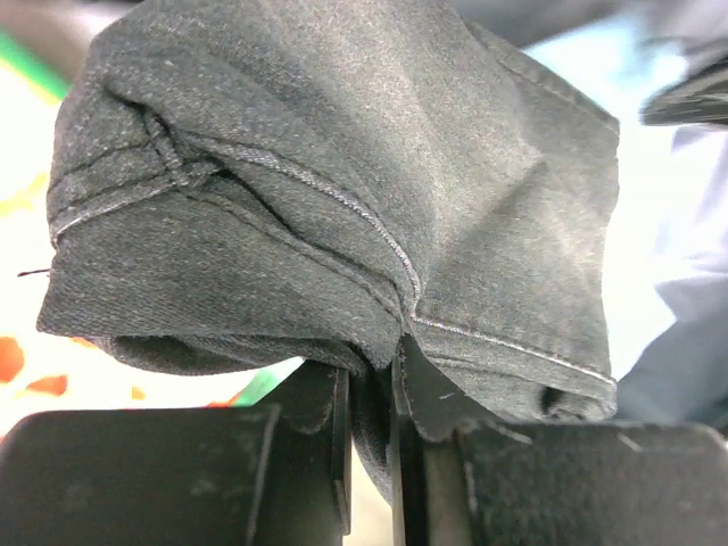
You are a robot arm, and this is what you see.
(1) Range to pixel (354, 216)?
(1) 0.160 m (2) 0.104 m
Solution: 2
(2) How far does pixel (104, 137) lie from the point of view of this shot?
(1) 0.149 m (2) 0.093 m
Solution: 2
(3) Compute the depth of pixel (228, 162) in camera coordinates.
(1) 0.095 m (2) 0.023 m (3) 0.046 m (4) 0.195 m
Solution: 1
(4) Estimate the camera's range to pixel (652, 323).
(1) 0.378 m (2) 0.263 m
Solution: 1
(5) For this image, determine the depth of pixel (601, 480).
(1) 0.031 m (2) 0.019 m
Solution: 1
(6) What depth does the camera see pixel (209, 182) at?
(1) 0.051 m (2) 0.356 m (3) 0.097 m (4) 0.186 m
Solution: 3
